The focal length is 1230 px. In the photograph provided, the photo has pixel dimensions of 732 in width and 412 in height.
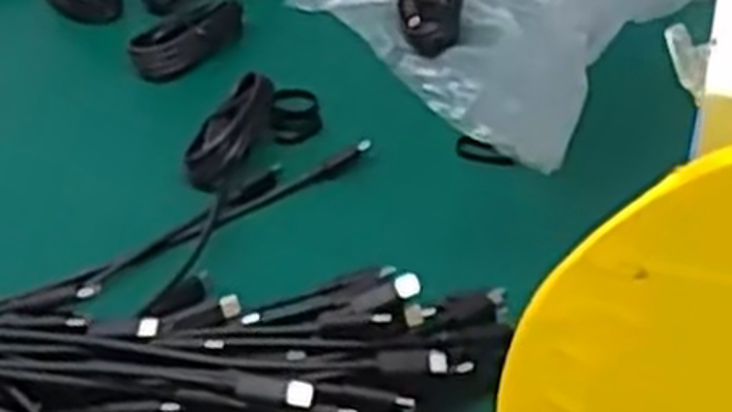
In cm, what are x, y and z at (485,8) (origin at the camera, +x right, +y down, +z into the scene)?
(7.0, -11.6, 71.8)

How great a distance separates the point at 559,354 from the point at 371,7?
0.497m

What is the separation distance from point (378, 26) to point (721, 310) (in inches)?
19.37

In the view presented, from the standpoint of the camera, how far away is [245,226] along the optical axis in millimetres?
594

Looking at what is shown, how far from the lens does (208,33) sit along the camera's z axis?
711 millimetres

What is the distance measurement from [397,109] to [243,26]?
12.6cm

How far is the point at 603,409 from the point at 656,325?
1.15 inches

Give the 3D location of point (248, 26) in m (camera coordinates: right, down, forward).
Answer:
(-0.070, -0.106, 0.729)

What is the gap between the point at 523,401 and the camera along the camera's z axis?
0.283m

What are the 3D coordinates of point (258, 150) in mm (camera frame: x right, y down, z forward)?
(-55, -29, 633)

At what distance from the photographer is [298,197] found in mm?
611

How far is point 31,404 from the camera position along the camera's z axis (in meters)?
0.454

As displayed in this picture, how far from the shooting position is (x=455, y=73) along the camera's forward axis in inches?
26.68

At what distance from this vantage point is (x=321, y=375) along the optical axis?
1.550 feet

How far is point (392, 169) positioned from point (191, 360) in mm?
190

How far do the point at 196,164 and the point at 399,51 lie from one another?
0.477ft

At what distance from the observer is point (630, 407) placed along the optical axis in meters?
0.274

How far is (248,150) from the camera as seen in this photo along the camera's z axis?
632 millimetres
